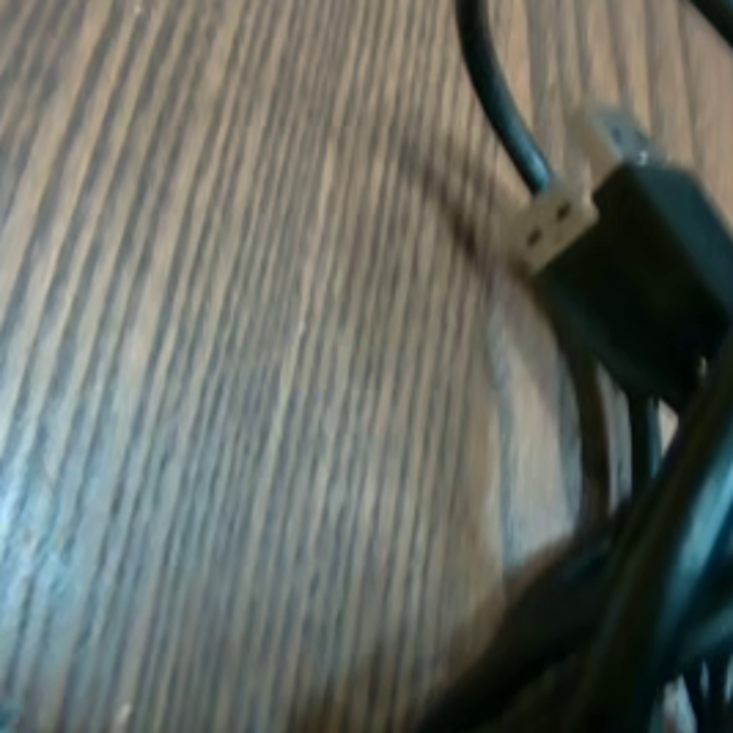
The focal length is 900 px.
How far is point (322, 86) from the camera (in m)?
0.155
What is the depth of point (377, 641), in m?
0.135
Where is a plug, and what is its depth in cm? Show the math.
Position in the image: (630, 253)
Edge pixels: (563, 332), (699, 184)
Apparent size = sqrt((699 - 563)^2 + (332 - 184)^2) = 201 px
Real size ≈ 2.9 cm
Depth = focal length * real size / apparent size = 900 * 2.9 / 201 = 13.0 cm
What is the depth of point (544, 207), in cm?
13.7
